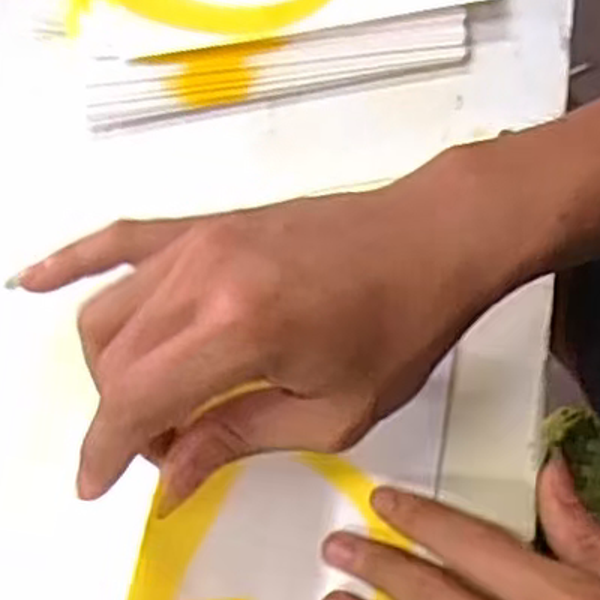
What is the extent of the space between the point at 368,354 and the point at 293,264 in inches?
1.30

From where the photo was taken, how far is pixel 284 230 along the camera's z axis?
276mm

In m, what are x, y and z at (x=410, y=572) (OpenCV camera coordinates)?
(0.038, 0.093, 0.321)

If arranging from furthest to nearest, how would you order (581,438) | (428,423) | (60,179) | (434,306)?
(581,438) → (60,179) → (428,423) → (434,306)

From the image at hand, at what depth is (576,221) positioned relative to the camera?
288 mm

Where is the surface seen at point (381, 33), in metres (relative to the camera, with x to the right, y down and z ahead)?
(0.038, -0.121, 0.435)

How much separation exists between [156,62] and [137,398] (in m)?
0.215

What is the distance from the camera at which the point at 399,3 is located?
437mm

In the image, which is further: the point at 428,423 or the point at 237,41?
the point at 237,41

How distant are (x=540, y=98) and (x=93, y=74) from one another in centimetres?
20.3

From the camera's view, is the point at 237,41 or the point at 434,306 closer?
the point at 434,306

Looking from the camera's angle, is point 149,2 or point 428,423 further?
point 149,2

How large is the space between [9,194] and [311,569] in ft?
0.683

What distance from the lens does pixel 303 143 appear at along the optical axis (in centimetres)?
43.3

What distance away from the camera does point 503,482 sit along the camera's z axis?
1.178 feet

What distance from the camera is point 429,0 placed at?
1.436 ft

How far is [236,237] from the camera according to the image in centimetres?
27.2

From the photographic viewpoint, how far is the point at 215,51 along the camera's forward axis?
432mm

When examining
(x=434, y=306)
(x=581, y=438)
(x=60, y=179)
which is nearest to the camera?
(x=434, y=306)

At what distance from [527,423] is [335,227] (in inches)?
5.30

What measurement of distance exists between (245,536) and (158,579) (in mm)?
52

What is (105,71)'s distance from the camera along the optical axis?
0.438 meters

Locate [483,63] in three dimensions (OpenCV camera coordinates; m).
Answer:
(0.086, -0.110, 0.441)
